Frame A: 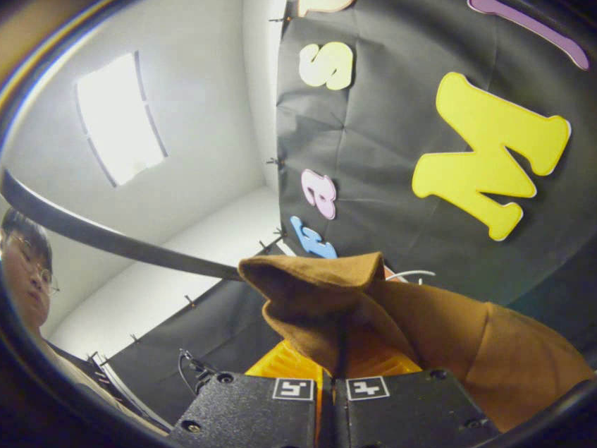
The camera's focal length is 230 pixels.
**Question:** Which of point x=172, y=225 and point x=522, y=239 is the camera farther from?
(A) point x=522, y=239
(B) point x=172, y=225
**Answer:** (B) point x=172, y=225

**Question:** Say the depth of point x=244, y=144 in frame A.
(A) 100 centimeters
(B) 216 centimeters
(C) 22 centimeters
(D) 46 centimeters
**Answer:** (B) 216 centimeters

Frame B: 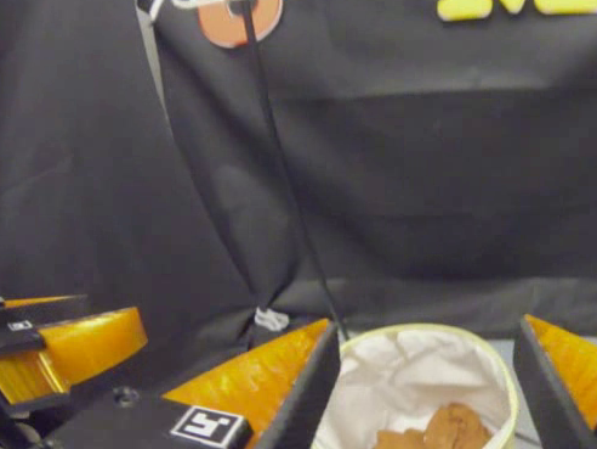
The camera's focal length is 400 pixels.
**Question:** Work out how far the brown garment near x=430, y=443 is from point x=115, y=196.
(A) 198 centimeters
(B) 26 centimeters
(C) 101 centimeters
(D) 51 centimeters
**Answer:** (C) 101 centimeters

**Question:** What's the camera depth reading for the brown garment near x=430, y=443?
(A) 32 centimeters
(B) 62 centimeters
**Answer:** (B) 62 centimeters

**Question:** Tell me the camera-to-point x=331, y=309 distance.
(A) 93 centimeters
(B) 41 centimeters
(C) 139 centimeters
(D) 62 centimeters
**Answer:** (A) 93 centimeters

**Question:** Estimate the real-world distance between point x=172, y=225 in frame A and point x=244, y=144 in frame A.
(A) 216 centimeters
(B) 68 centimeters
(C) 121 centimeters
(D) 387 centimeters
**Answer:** (C) 121 centimeters

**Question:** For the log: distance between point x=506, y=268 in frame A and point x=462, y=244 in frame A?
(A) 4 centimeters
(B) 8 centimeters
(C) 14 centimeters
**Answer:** (C) 14 centimeters

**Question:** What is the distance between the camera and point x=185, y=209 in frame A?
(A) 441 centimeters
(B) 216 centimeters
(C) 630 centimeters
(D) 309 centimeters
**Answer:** (B) 216 centimeters

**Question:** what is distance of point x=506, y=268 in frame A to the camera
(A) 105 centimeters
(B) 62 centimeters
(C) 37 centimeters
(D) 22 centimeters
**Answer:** (C) 37 centimeters

